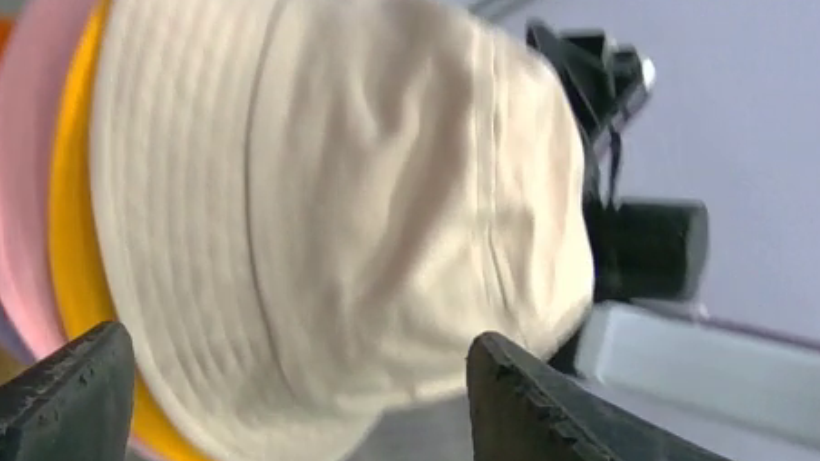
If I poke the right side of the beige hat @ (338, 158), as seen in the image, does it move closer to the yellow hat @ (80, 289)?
Yes
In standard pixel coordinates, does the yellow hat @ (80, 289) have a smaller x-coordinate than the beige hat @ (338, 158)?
Yes
